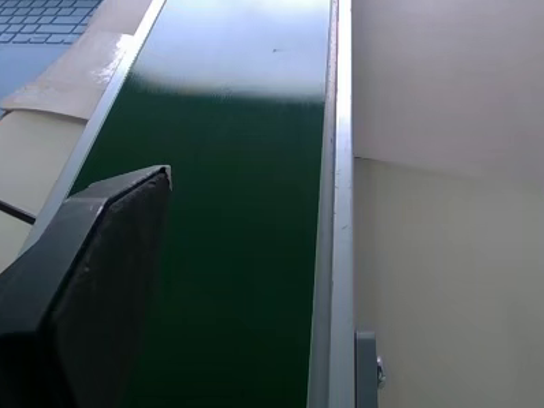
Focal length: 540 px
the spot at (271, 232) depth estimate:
0.14 meters
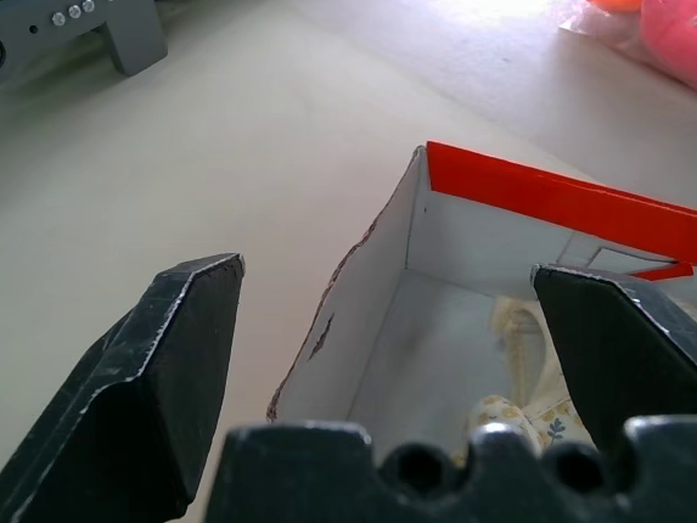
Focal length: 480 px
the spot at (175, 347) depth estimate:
0.07 meters
